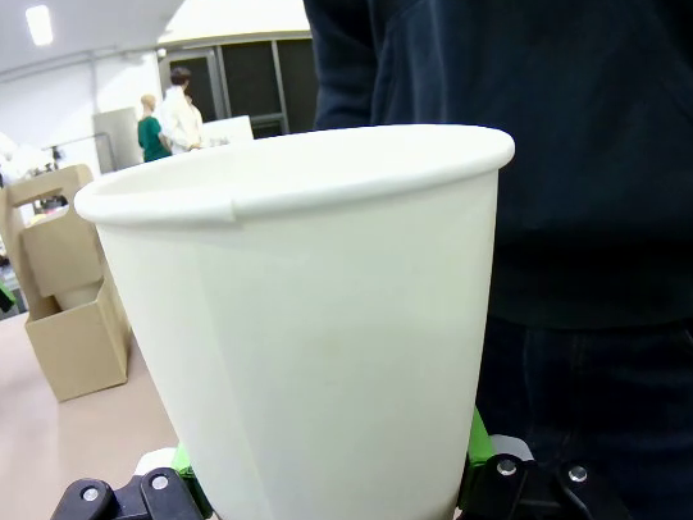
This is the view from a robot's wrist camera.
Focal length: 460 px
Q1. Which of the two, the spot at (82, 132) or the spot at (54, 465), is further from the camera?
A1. The spot at (82, 132).

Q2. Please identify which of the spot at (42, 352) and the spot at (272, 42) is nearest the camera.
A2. The spot at (42, 352).

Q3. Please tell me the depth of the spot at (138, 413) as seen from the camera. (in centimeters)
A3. 37.9 cm.

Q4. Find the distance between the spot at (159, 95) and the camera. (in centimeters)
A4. 572.4 cm.

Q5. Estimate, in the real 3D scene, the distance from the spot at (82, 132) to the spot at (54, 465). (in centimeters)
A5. 620.5 cm.

